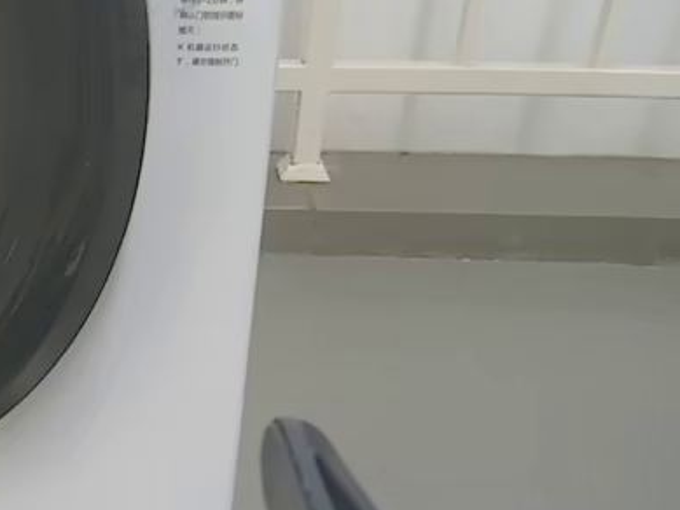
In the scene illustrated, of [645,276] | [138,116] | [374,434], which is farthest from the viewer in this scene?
[645,276]

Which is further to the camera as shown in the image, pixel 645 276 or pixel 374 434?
pixel 645 276

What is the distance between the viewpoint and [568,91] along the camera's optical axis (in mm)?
1355

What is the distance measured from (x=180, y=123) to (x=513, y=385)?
70.5cm

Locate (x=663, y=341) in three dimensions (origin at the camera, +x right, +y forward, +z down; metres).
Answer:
(0.354, 1.157, 0.103)

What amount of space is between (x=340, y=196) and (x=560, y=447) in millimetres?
493

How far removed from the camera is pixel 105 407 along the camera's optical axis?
1.521 ft

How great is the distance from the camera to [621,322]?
1.188 metres

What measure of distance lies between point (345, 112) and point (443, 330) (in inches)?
17.43

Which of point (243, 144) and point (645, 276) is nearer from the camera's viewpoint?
point (243, 144)

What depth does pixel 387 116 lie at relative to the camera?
4.712ft

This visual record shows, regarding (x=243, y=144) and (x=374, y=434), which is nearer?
(x=243, y=144)

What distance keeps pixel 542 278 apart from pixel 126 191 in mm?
980

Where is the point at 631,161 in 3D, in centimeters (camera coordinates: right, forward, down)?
(41.9, 152.5, -13.8)

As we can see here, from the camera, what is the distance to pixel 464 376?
1.036 meters

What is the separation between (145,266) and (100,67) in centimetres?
12.2

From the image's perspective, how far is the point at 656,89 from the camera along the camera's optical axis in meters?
1.366

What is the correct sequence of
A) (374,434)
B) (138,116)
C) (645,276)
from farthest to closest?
(645,276), (374,434), (138,116)

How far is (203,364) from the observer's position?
0.459m

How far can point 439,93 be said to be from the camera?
1332mm

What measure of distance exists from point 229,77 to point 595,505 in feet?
2.016

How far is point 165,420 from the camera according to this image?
47.2 centimetres

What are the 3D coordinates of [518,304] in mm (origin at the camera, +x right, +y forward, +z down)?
(208, 1203, 64)
